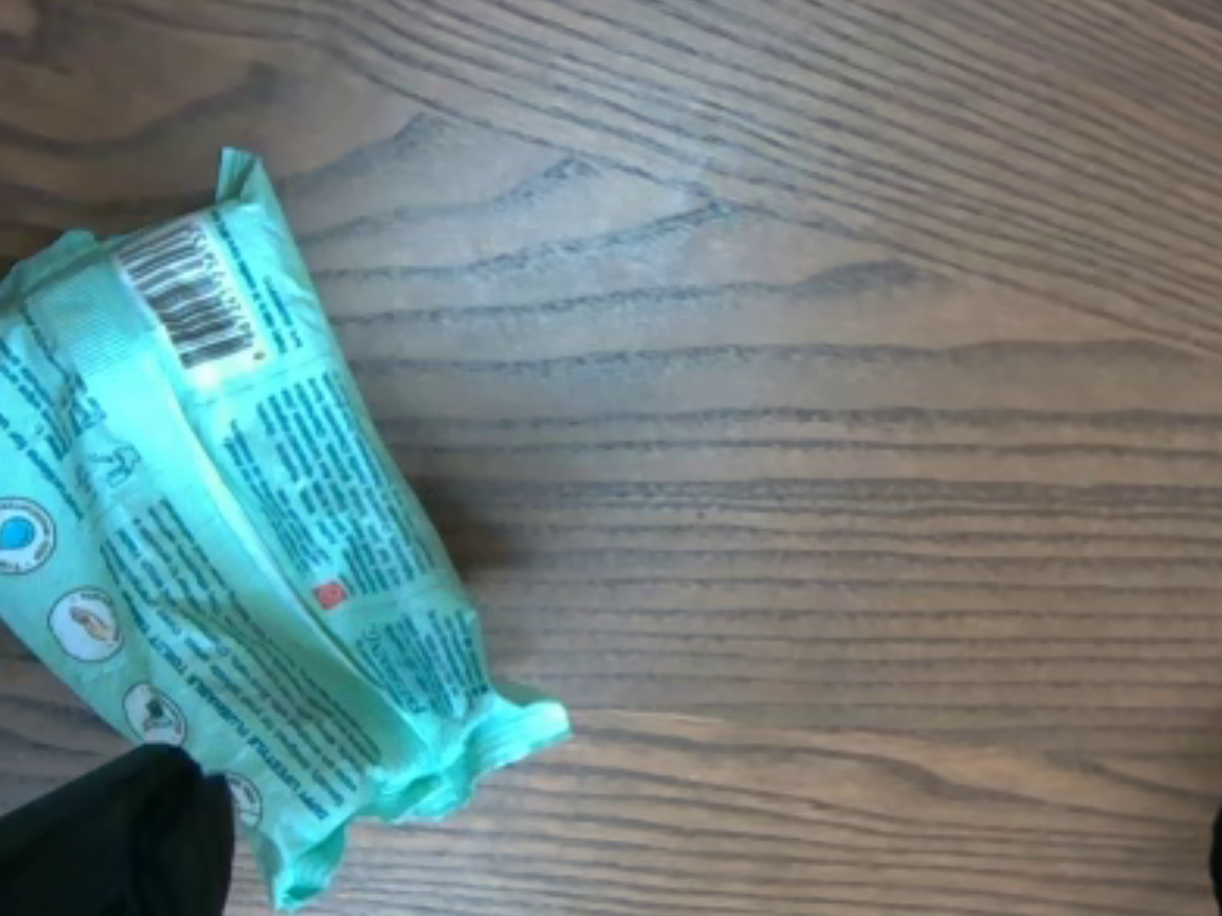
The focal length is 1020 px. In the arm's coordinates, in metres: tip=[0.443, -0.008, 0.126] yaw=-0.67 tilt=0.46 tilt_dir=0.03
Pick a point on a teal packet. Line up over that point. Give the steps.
Teal packet: pixel (114, 436)
Going straight down, the gripper lands at: (470, 508)
Offset right in the picture ≈ -0.061 m
Offset up in the picture ≈ 0.023 m
Picture right, in the arm's axes = (cos(yaw), sin(yaw)) = (cos(-0.67), sin(-0.67)) = (0.784, -0.621)
Picture up, in the arm's axes = (-sin(yaw), cos(yaw)) = (0.621, 0.784)
Move = offset right * picture right + offset up * picture up = -0.061 * (0.784, -0.621) + 0.023 * (0.621, 0.784) = (-0.034, 0.056) m
Goal = tip + move = (0.443, -0.008) + (-0.034, 0.056) = (0.409, 0.048) m
Length of the move = sqrt((-0.034)^2 + 0.056^2) = 0.066 m
Lined up before moving (within 0.02 m)? 0.066 >= 0.02, so no
